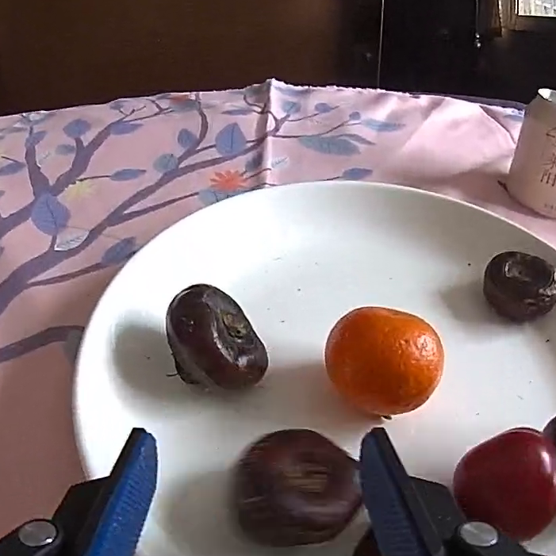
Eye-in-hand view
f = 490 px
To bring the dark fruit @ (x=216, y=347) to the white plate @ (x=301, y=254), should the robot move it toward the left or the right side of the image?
Right.
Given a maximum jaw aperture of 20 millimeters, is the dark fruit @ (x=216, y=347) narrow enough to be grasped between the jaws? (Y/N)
N.
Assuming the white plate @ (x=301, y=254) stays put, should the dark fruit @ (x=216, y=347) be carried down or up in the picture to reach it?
Up.
